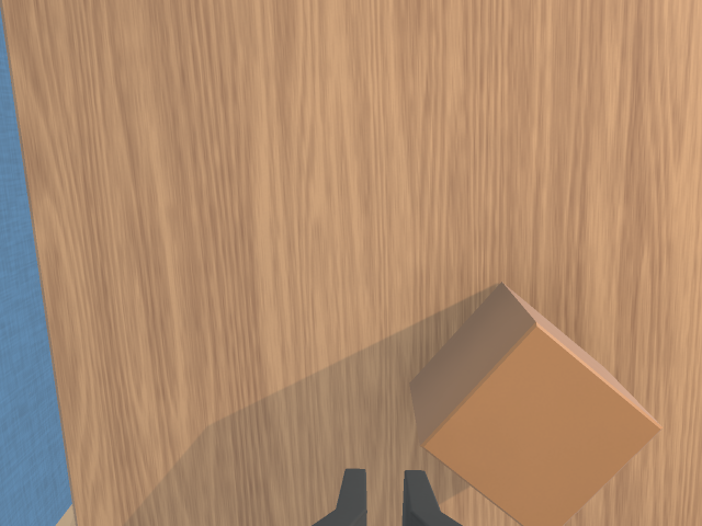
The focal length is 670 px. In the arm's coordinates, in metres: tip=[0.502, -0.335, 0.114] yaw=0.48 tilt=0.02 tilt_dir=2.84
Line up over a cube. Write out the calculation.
Cube: at (525, 413)
Going straight down, the gripper lands at: (378, 390)
Gap right in the image ≈ 0.040 m
Gap up in the image ≈ 0.015 m (measured in the arm's xy plane; from this camera angle, the point appears below the landing spot)
Image right, in the arm's axes = (cos(yaw), sin(yaw)) = (cos(0.48), sin(0.48)) = (0.887, 0.462)
Image up, in the arm's axes = (-sin(yaw), cos(yaw)) = (-0.462, 0.887)
Move = gap right * image right + gap up * image up = 0.040 * (0.887, 0.462) + 0.015 * (-0.462, 0.887) = (0.029, 0.032) m
Goal = tip + move = (0.502, -0.335) + (0.029, 0.032) = (0.531, -0.303) m
Length of the move = sqrt(0.029^2 + 0.032^2) = 0.043 m
Lined up already (within 0.02 m)? 0.043 >= 0.02, so no
